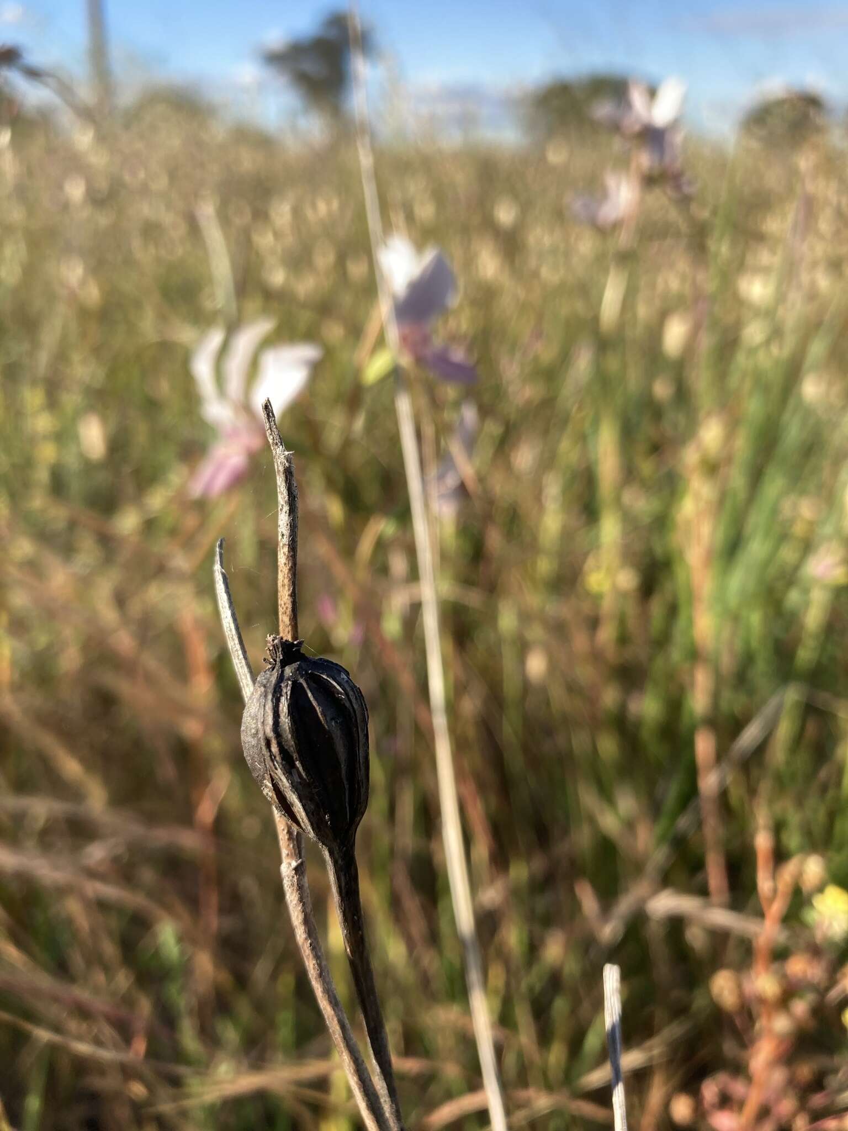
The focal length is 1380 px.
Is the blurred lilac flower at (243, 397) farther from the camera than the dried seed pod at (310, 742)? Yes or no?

Yes.

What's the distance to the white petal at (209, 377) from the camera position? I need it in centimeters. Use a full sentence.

From where the picture was taken, the white petal at (209, 377) is about 22.6 cm away.

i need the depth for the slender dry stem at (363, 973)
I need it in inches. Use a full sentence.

The slender dry stem at (363, 973) sits 4.3 in from the camera.

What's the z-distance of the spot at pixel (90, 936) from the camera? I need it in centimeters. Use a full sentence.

The spot at pixel (90, 936) is at a depth of 22.9 cm.

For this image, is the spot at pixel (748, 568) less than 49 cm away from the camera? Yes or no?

Yes.

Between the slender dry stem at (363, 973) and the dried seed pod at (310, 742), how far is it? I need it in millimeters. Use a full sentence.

The straight-line distance between the dried seed pod at (310, 742) and the slender dry stem at (363, 973) is 19 mm.

